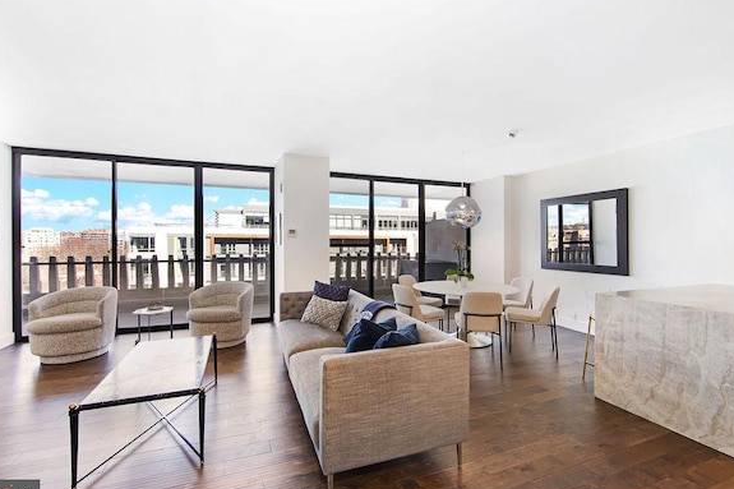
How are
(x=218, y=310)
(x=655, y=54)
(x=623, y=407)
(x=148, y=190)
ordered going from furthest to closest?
(x=148, y=190) > (x=218, y=310) > (x=623, y=407) > (x=655, y=54)

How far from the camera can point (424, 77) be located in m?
2.54

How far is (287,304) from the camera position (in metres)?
3.92

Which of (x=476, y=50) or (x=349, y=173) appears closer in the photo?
(x=476, y=50)

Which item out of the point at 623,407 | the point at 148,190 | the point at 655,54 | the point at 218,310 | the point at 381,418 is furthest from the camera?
the point at 148,190

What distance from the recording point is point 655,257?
14.4ft

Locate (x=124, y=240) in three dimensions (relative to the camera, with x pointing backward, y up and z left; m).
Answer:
(-5.01, 0.06, 3.60)

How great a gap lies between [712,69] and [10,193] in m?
7.42

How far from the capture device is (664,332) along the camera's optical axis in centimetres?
265

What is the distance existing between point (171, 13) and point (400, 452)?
8.90 ft

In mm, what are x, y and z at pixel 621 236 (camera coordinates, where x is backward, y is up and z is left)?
(-4682, 110, -3392)

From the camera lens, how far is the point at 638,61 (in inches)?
92.0

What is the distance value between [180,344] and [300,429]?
1.43 meters

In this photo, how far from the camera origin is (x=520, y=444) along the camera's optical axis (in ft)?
7.76

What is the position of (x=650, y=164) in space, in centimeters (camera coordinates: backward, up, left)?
(-435, 101, -353)

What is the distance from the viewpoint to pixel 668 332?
263 centimetres

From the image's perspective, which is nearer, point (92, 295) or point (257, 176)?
point (92, 295)

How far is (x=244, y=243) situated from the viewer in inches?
225

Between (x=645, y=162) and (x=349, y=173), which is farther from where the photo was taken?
(x=349, y=173)

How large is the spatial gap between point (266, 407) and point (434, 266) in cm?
471

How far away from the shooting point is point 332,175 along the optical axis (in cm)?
592

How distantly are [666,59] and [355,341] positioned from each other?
278 centimetres

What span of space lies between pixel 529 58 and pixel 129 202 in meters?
5.40
